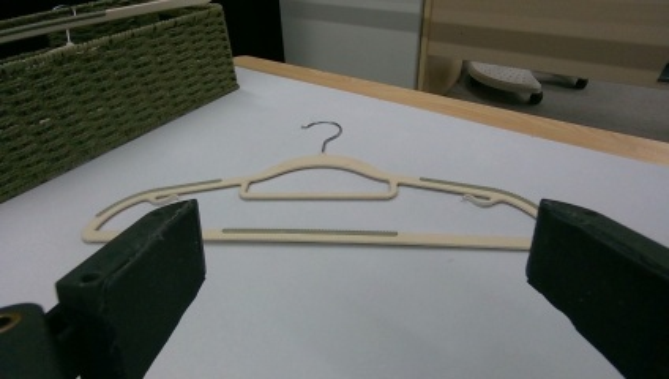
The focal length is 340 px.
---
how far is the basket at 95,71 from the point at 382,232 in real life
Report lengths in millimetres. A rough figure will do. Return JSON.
{"estimate_mm": 362}
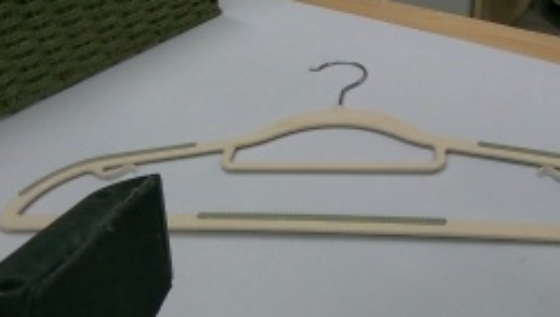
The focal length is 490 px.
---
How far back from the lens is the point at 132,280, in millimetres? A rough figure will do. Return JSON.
{"estimate_mm": 83}
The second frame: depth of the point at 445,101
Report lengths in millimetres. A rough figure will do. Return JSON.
{"estimate_mm": 365}
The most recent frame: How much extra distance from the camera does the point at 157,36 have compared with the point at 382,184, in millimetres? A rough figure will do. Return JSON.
{"estimate_mm": 210}
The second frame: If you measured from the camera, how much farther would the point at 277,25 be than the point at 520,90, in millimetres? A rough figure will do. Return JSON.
{"estimate_mm": 158}
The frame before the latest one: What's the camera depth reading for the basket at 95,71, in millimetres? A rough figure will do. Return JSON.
{"estimate_mm": 379}
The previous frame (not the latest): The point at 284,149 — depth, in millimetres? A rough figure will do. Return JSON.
{"estimate_mm": 398}
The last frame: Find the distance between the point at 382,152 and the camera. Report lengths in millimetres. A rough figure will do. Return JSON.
{"estimate_mm": 329}
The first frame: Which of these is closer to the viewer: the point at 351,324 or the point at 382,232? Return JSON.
{"estimate": "point at 351,324"}
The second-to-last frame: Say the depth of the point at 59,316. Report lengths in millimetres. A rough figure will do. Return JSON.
{"estimate_mm": 57}
